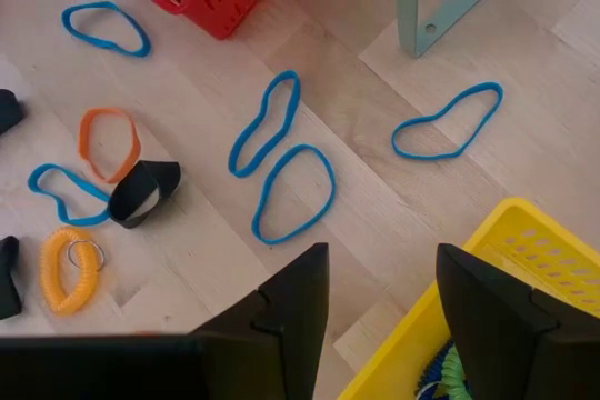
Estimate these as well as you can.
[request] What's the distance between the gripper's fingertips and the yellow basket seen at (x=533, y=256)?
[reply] 115 mm.
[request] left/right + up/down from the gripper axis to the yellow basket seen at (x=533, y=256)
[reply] 83 mm right; 39 mm down.
